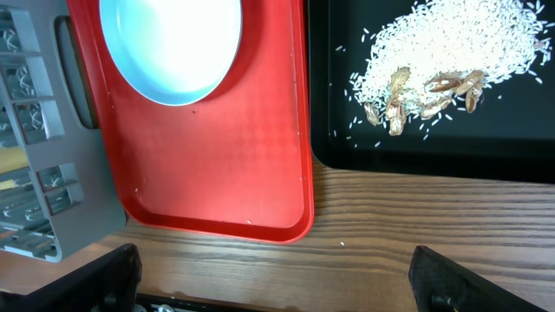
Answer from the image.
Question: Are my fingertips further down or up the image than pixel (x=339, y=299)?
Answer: Up

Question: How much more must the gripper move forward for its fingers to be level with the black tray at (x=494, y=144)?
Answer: 15.9 centimetres

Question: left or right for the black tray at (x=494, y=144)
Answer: Right

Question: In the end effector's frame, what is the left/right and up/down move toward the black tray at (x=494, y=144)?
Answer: Right 19.5 centimetres / down 2.3 centimetres

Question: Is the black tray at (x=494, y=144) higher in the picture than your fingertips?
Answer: Yes

